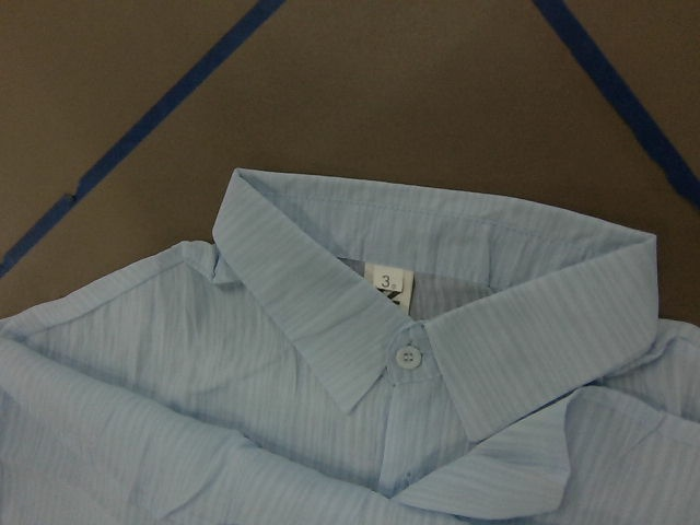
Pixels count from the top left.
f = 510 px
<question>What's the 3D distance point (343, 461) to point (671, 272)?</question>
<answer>18.3 centimeters</answer>
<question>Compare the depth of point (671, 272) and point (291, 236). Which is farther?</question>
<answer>point (291, 236)</answer>
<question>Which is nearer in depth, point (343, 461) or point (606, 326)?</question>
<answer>point (606, 326)</answer>
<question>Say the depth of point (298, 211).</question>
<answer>26.0 centimeters</answer>
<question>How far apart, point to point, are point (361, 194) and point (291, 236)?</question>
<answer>4.3 centimeters</answer>
